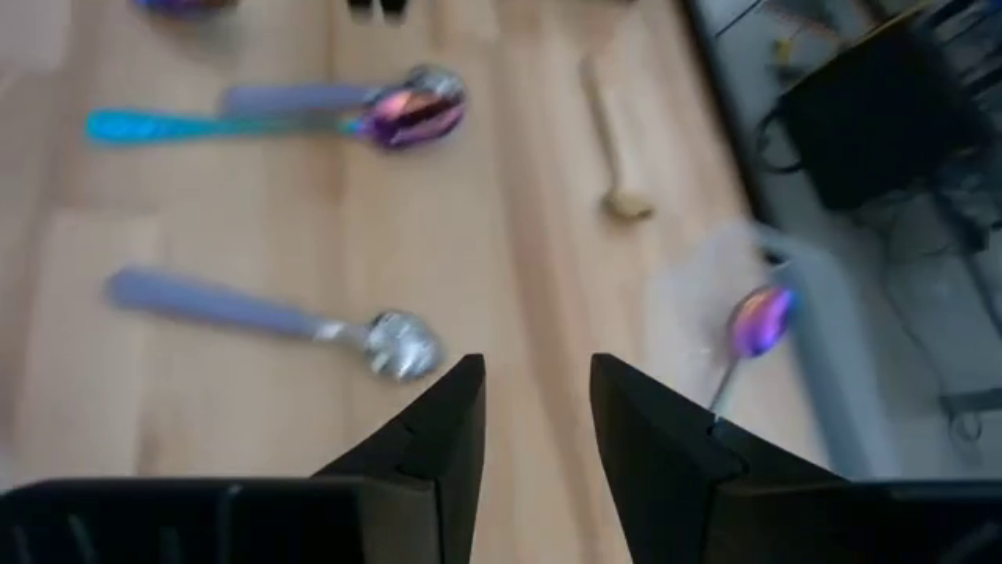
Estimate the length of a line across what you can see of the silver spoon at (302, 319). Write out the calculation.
Real size ~ 16.3 cm
Edge pixels: (121, 271), (442, 357)
Size in pixels = sqrt((442 - 121)**2 + (357 - 271)**2) = 332 px
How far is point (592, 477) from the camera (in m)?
0.31
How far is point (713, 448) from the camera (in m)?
0.07
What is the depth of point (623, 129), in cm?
45.1
